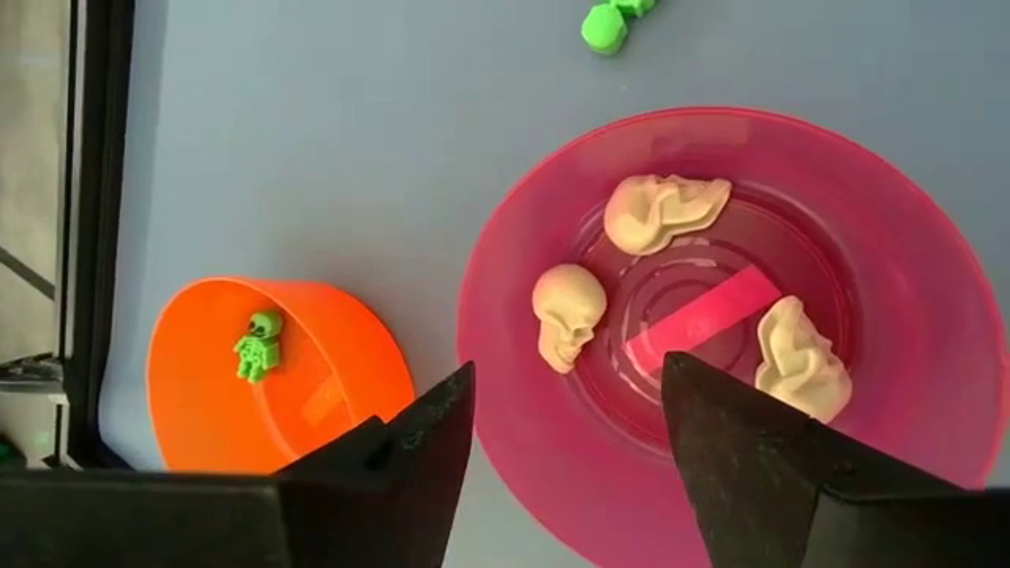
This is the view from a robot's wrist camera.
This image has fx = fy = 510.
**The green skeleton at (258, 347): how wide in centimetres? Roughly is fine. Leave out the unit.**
2

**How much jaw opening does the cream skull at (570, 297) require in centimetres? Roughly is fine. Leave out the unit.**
2

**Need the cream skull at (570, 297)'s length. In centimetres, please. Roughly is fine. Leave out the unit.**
3

